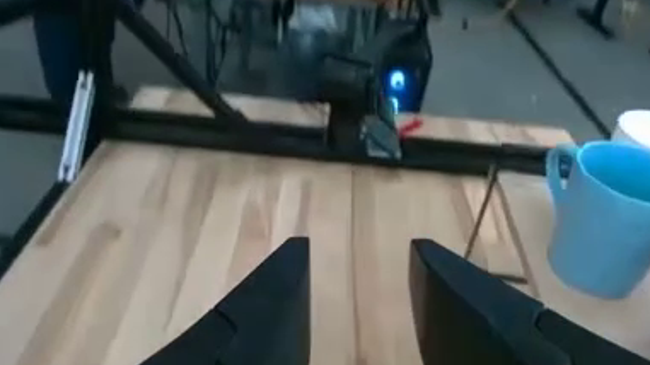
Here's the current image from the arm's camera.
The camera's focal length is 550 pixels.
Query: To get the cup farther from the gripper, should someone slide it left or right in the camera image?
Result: right
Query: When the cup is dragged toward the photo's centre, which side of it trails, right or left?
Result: right
